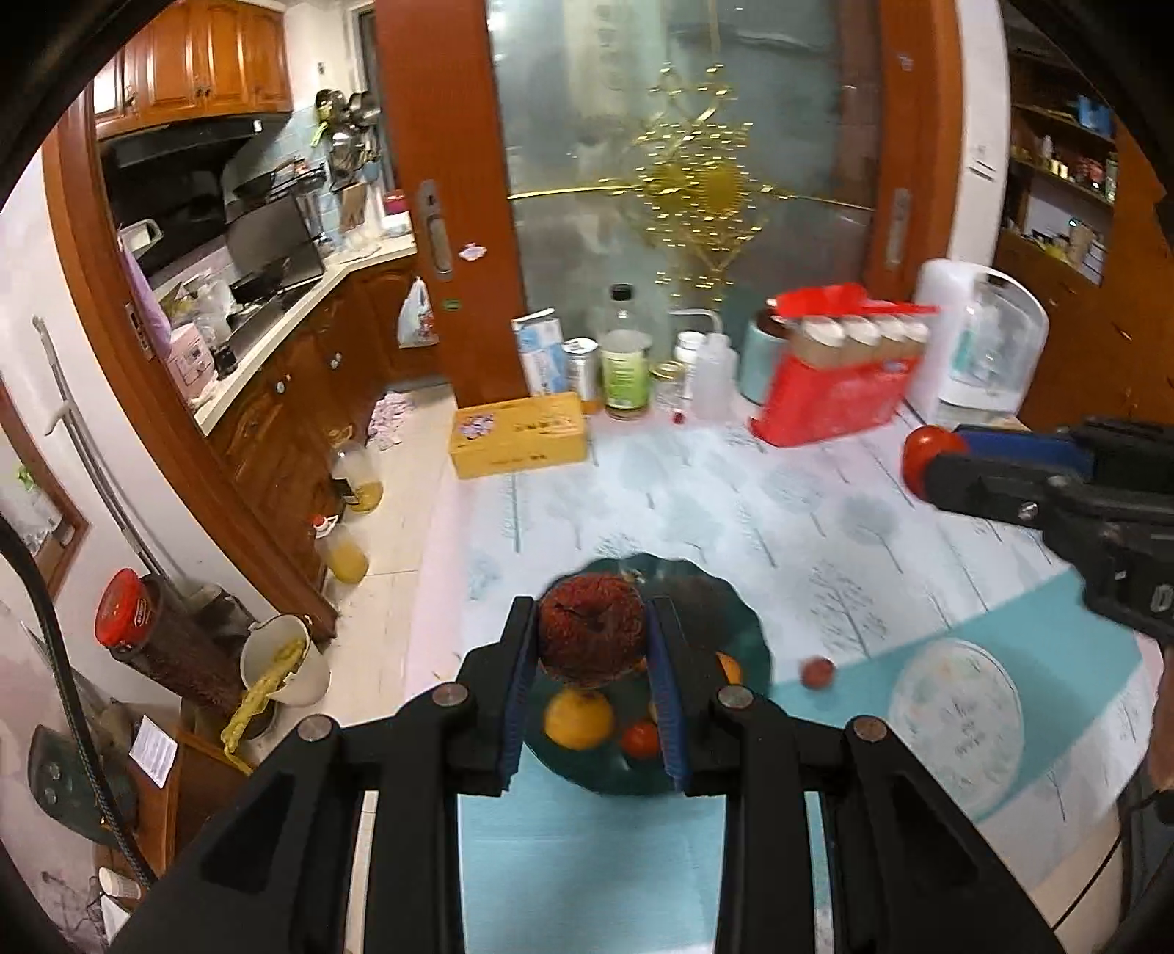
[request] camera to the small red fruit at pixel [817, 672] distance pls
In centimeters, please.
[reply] Depth: 34.7 cm.
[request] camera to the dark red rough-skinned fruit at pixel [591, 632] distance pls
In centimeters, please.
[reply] Depth: 10.5 cm.
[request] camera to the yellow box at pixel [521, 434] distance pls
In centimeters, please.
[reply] Depth: 57.6 cm.
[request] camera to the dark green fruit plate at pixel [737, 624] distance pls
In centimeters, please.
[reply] Depth: 40.0 cm.
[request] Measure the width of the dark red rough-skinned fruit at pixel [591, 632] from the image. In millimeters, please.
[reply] I'd say 27 mm.
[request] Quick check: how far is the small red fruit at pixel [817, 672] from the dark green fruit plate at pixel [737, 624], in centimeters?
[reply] Close to 9.2 cm.
